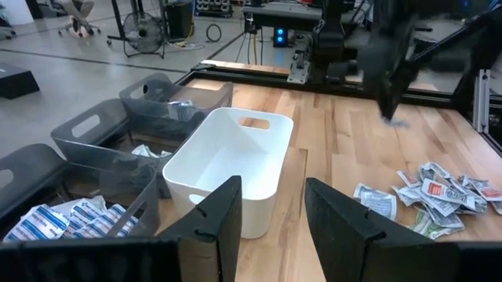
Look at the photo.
Relative to the gripper, the smooth white plastic tray located at (227, 160) is on the left.
The remaining forward travel before the fingers are even with the smooth white plastic tray located at (227, 160) is 31.1 cm.
